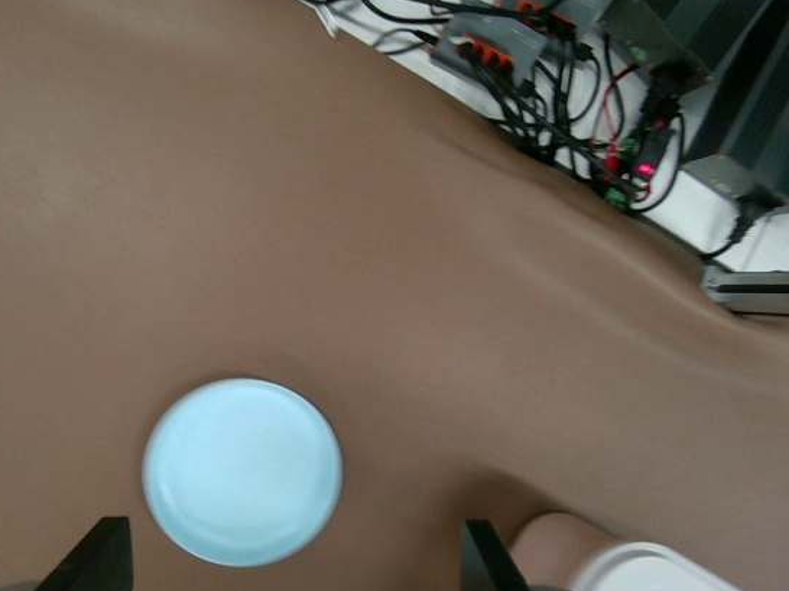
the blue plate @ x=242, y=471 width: 19 cm
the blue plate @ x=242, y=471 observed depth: 56 cm
